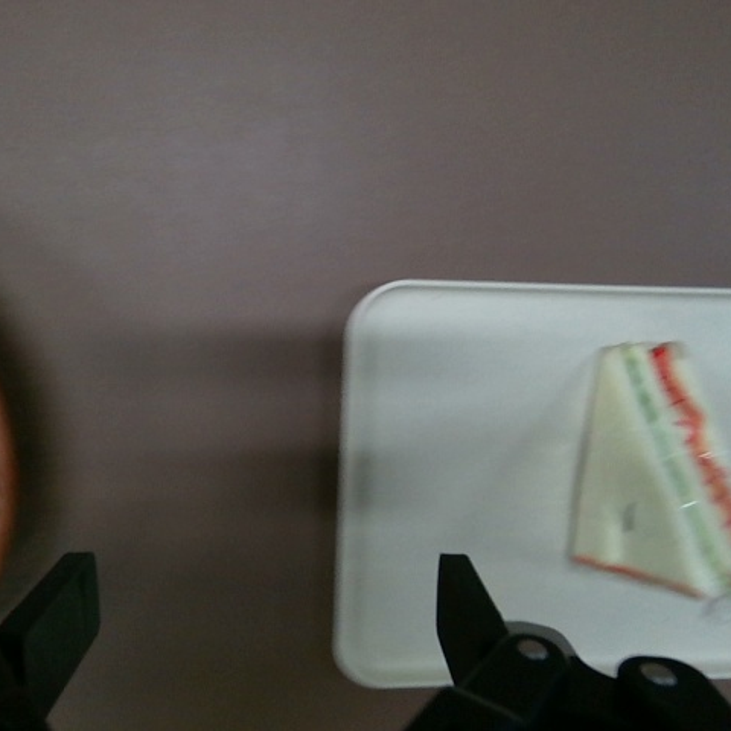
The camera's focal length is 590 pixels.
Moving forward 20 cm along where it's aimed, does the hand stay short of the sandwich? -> No.
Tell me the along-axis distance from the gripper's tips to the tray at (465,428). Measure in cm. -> 19.8
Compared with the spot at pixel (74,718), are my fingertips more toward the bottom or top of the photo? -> Top.
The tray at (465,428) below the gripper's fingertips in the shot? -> No.
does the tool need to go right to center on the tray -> Yes.
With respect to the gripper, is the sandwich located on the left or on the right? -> right
